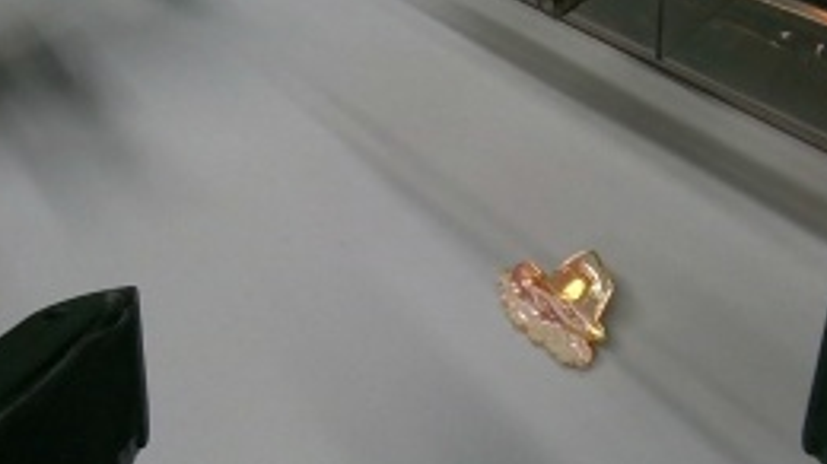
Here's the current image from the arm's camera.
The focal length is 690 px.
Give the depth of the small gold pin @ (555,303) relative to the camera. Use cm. It's about 20.4 centimetres away.
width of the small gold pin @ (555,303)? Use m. Maybe 0.029 metres.
